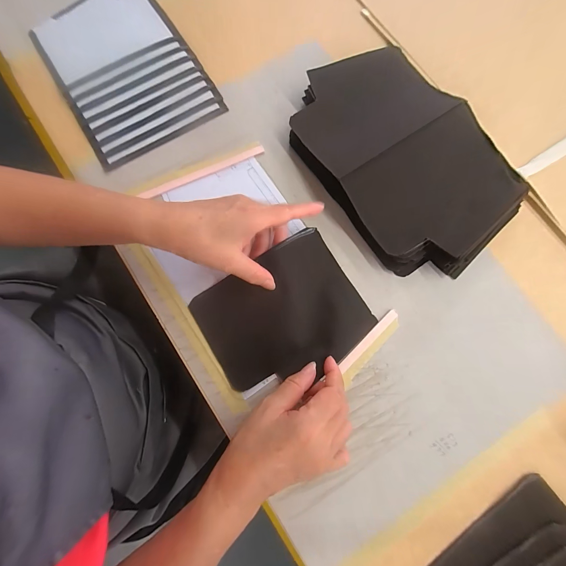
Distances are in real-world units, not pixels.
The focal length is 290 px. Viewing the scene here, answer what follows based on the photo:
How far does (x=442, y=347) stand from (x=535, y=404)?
0.12 meters

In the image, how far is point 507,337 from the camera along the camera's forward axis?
12.76 inches

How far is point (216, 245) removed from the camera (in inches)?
10.16

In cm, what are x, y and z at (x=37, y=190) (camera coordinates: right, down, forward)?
(-21.7, -8.1, 25.2)

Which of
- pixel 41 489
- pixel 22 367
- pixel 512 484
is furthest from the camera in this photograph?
pixel 512 484

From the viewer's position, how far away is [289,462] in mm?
235

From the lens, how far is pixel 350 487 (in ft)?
0.96

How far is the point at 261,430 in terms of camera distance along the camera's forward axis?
0.806 ft

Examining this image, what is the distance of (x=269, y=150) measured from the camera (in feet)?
1.18

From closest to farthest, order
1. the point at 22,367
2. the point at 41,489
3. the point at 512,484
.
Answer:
the point at 41,489 → the point at 22,367 → the point at 512,484

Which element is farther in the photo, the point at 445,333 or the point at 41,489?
the point at 445,333

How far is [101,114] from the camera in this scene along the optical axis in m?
0.36

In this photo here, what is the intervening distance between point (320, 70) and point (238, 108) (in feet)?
0.36

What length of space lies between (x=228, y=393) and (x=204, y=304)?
10.0 centimetres

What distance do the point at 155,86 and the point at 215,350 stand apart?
0.34 meters

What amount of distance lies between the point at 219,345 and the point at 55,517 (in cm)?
17.2

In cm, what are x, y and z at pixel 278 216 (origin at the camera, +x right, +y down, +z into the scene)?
(-0.5, -6.5, 27.7)

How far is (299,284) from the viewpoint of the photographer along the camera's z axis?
32.6 cm

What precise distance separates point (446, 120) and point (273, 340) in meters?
0.31

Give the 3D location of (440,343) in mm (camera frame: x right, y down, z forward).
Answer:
(179, 69, 325)

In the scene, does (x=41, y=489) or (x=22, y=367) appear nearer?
(x=41, y=489)

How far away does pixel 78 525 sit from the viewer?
0.20m

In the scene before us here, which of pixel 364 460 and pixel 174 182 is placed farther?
pixel 174 182
